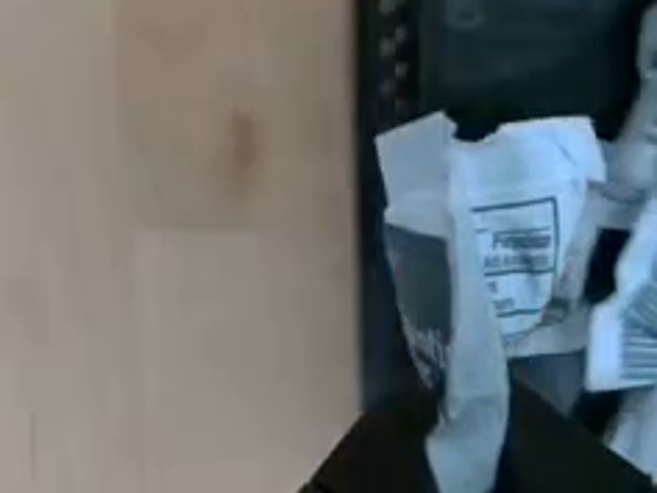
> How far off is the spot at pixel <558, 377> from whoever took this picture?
I'd estimate 20.0 cm.
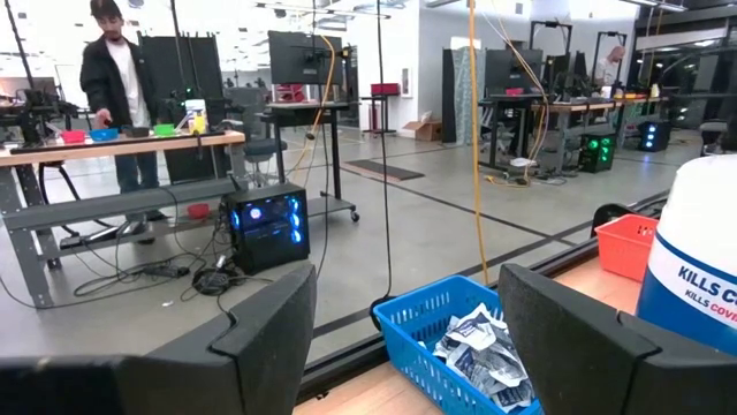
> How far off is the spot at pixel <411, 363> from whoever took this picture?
I'd estimate 29.8 cm.
